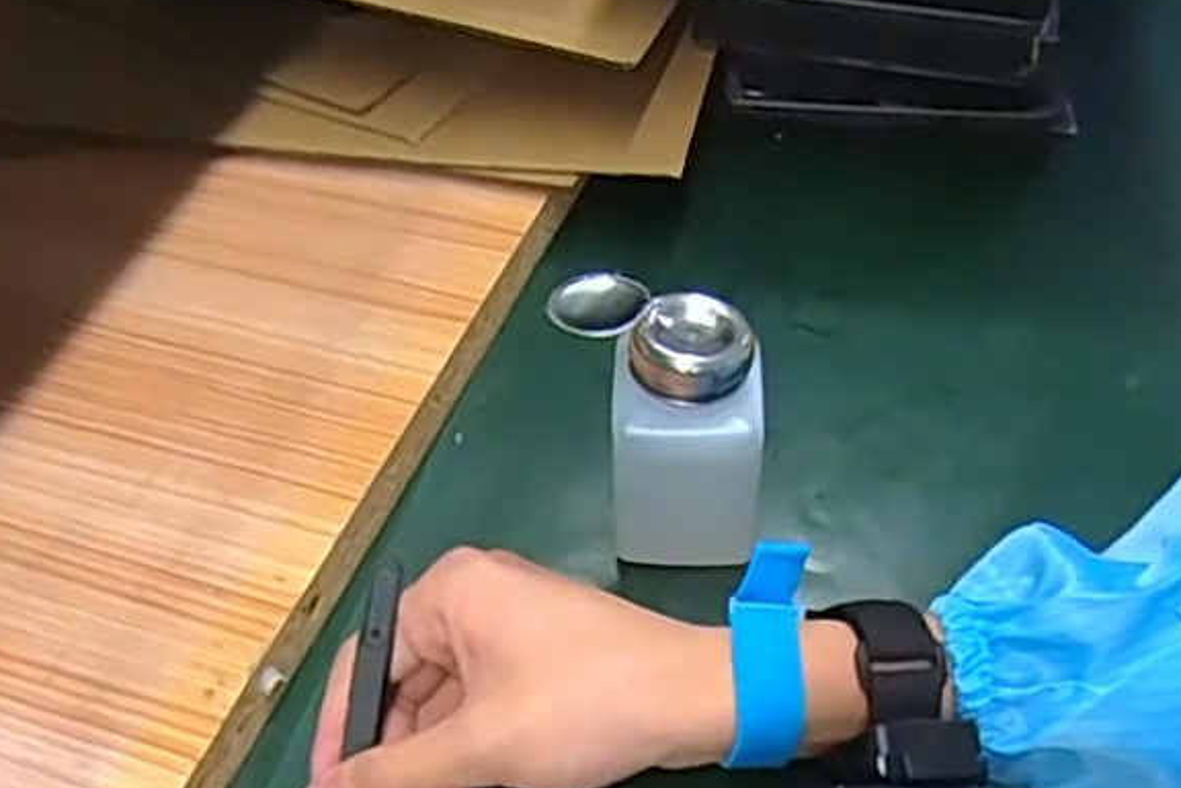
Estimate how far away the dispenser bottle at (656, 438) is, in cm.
41.8
